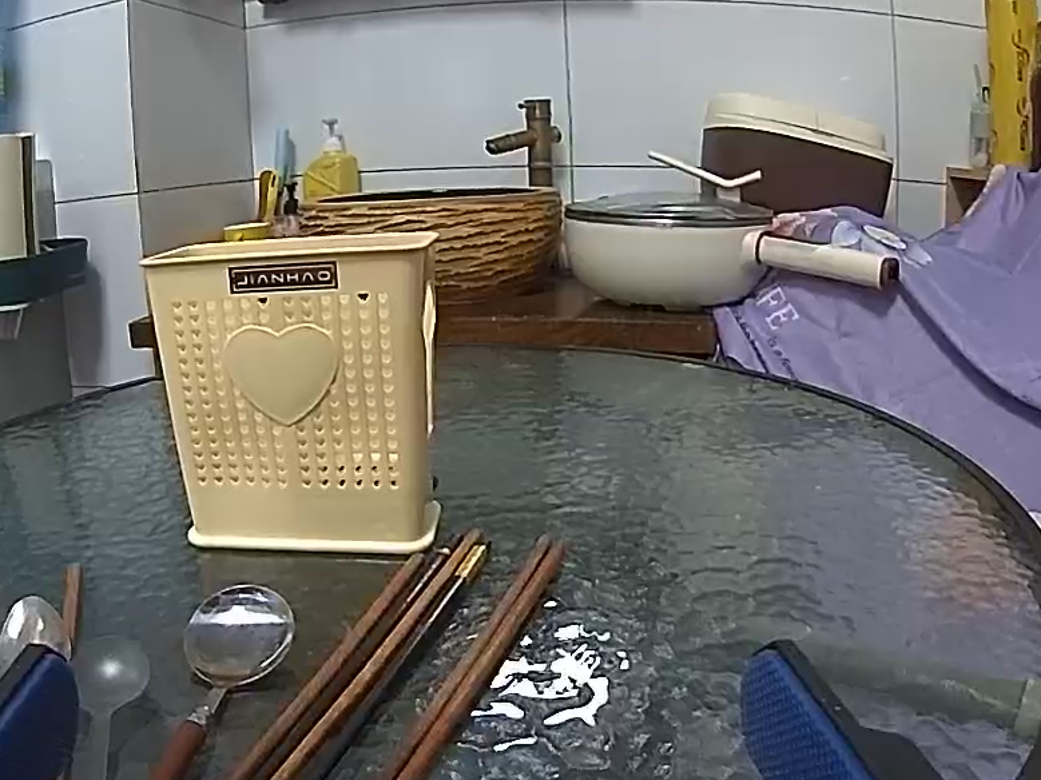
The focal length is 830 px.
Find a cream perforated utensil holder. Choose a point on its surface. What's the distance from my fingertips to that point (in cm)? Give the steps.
Where the fingertips would meet: at (412, 636), depth ≈ 12.9 cm
Cream perforated utensil holder: at (297, 351), depth ≈ 38.9 cm
Ahead = object depth - fingertip depth = 38.9 - 12.9 = 26.0 cm
Right of the fingertips ≈ -5.2 cm
Down from the fingertips ≈ -6.4 cm
Total distance = sqrt(ahead^2 + right^2 + down^2) = sqrt(26.0^2 + (-5.2)^2 + (-6.4)^2) = 27.3 cm
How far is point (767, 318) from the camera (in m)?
0.921
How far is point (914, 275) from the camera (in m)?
0.801
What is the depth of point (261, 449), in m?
0.411
